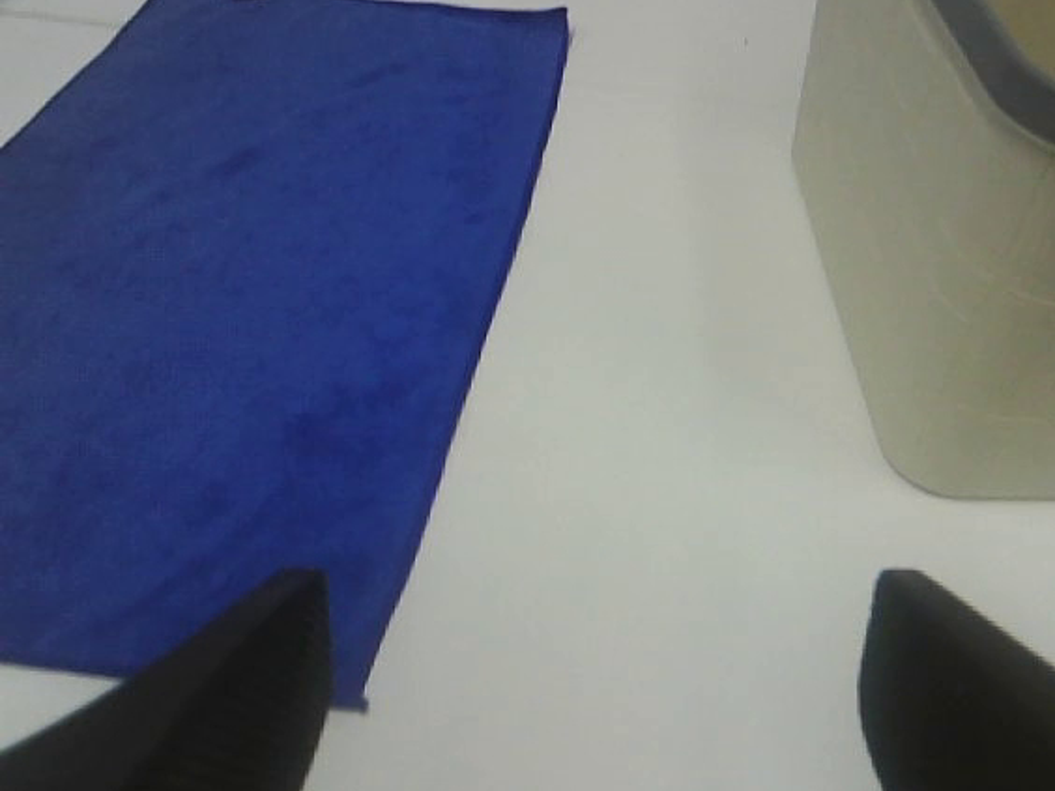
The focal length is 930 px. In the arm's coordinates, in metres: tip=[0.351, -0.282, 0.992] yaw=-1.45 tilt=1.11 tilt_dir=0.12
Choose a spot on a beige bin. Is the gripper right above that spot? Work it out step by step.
Beige bin: pixel (1033, 322)
Where the gripper would land: below the picture
Gap right in the picture ≈ 0.115 m
Gap up in the picture ≈ 0.119 m
Picture right, in the arm's axes = (cos(yaw), sin(yaw)) = (cos(-1.45), sin(-1.45)) = (0.121, -0.993)
Picture up, in the arm's axes = (-sin(yaw), cos(yaw)) = (0.993, 0.121)
Move = gap right × picture right + gap up × picture up = 0.115 × (0.121, -0.993) + 0.119 × (0.993, 0.121) = (0.132, -0.100) m
New position = tip + move = (0.351, -0.282) + (0.132, -0.100) = (0.483, -0.382) m
Length of the move = √(0.132² + (-0.100)²) = 0.166 m
Lined up (within 0.02 m)? 0.166 ≥ 0.02, so no
